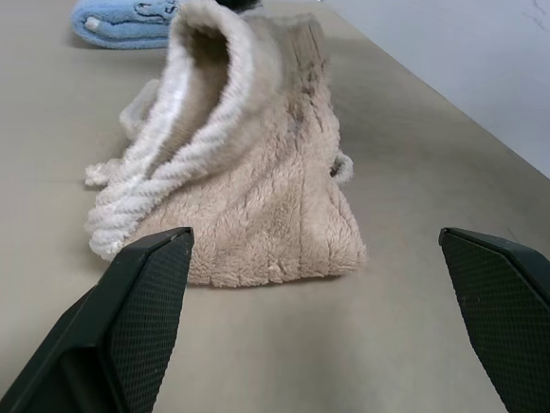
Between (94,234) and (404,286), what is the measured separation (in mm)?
124

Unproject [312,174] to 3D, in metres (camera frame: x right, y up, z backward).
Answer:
(0.016, 0.014, -0.159)

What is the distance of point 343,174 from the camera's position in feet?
0.668

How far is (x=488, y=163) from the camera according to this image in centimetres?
24.0

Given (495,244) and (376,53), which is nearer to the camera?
(495,244)

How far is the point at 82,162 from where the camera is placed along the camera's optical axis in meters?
0.203

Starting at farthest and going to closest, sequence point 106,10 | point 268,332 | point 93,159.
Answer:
point 106,10, point 93,159, point 268,332

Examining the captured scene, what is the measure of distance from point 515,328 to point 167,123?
5.05 inches

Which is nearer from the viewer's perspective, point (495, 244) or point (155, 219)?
point (495, 244)

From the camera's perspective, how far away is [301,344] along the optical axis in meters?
0.127

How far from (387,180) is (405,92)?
0.147 metres

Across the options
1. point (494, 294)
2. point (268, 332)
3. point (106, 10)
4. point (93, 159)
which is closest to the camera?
point (494, 294)

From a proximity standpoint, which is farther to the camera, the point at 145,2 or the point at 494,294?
the point at 145,2

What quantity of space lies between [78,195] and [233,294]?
9.7cm

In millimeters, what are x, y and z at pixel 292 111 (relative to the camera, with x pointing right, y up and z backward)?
(8, 45, -176)

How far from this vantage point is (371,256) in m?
0.163

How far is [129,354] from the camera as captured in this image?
6.4cm

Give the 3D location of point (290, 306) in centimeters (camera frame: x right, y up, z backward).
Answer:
(0.6, -3.7, -13.7)

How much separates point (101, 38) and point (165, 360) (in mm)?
360

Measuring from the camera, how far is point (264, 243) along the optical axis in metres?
0.146

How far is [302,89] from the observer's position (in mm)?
182

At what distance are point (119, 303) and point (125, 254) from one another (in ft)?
0.055

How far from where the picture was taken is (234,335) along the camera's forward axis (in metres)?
0.127
